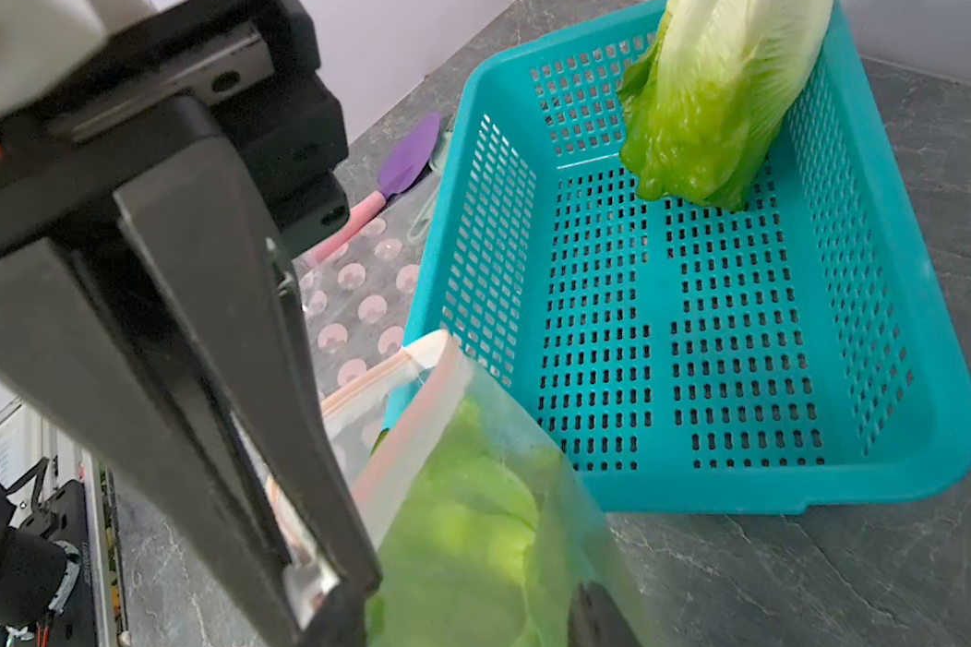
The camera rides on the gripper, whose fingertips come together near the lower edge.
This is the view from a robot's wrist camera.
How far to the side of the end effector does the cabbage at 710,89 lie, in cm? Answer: right: 15.2 centimeters
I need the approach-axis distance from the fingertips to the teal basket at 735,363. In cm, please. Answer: 26.4 centimeters
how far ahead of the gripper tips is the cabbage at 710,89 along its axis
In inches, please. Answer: 13.1 inches
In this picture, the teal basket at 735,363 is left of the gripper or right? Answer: right
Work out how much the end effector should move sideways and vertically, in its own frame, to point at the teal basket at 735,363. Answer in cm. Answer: right: 17.0 centimeters / down: 13.3 centimeters
